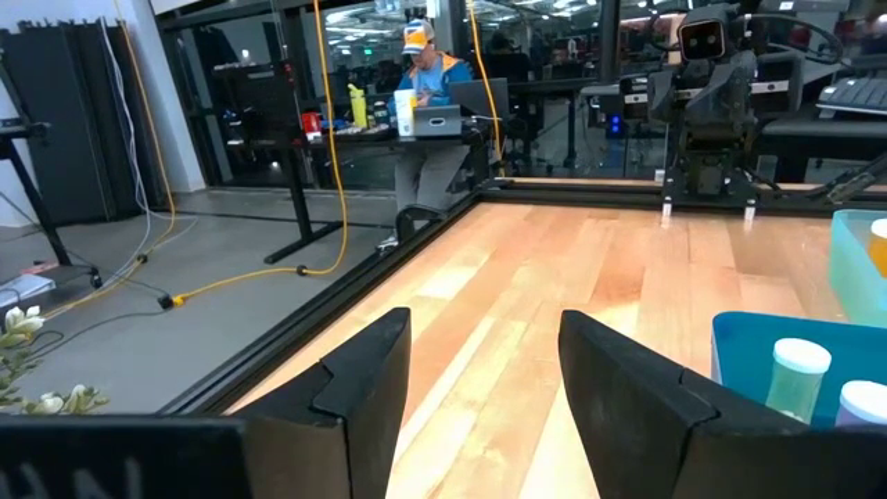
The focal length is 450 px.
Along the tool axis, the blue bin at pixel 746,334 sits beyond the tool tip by 16.5 cm.
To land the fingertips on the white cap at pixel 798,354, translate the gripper 18.8 cm to the right, 8.3 cm down and 12.0 cm forward.
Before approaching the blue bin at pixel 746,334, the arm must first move 18.9 cm to the right and 9.7 cm down.
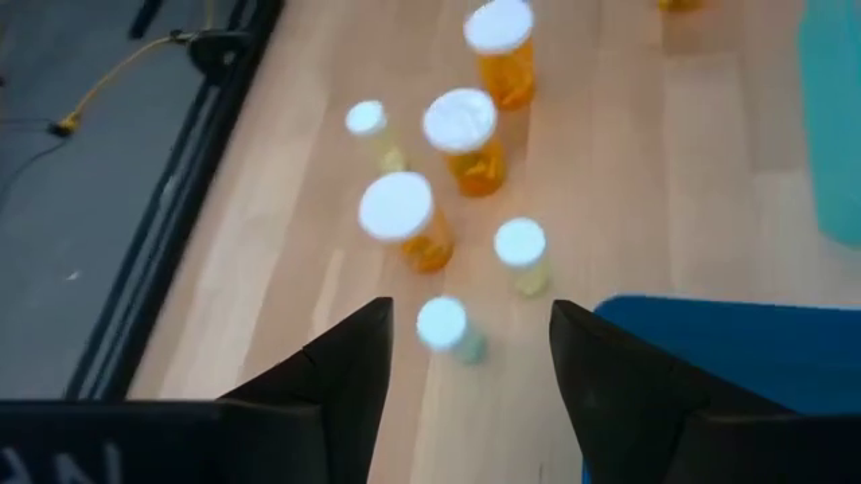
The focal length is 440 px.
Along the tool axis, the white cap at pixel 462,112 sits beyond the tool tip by 17.8 cm.
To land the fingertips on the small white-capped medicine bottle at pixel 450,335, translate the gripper 0.3 cm to the left, 5.8 cm down and 8.9 cm forward.
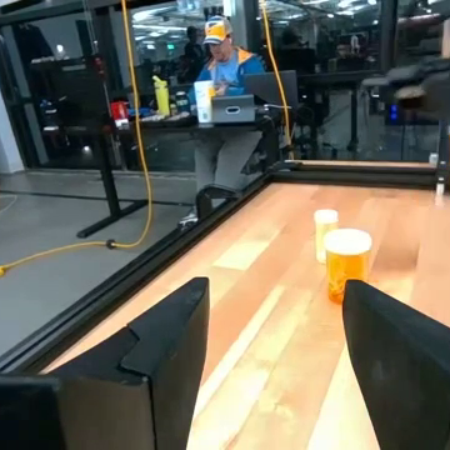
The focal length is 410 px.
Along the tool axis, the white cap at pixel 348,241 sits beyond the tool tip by 26.6 cm.
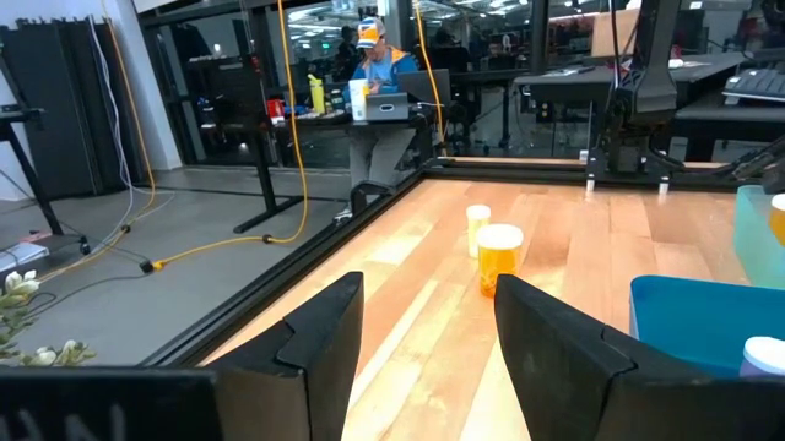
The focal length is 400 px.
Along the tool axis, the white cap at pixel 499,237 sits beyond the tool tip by 26.6 cm.
